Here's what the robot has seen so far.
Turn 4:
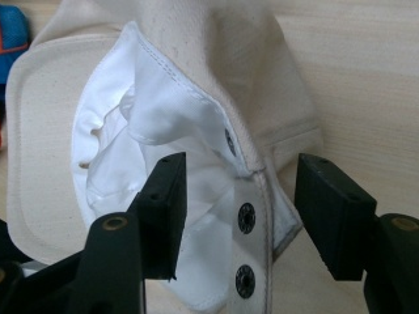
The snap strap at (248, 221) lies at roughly 0.089 m from the camera.
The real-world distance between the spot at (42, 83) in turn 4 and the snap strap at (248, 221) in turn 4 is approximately 0.217 m.
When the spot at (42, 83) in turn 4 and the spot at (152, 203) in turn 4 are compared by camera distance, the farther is the spot at (42, 83) in turn 4.
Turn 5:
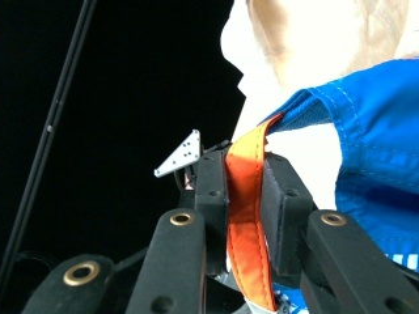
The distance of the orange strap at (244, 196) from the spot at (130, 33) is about 1.213 m.
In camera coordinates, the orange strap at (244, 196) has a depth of 0.106 m.
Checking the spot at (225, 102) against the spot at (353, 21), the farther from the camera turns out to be the spot at (225, 102).
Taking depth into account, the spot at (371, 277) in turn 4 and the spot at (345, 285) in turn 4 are 0.102 m apart.
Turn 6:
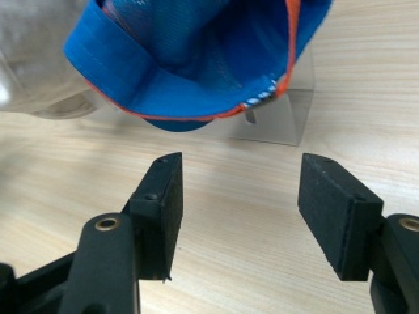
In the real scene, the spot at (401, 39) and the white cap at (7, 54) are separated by 0.316 m, point to point.
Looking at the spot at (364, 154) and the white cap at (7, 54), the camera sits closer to the white cap at (7, 54).
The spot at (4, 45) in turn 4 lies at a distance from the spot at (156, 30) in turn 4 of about 0.250 m.
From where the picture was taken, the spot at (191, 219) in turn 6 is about 0.245 m away.
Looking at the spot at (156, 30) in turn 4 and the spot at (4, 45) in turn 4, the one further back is the spot at (4, 45) in turn 4.
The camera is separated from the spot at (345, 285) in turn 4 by 0.154 m.
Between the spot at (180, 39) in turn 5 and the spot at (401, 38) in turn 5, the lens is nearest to the spot at (401, 38) in turn 5.
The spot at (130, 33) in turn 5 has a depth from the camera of 1.153 m.
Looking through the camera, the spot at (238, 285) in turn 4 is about 0.089 m away.
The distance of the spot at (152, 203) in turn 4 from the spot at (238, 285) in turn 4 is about 0.041 m.
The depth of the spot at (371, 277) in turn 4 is 0.068 m.
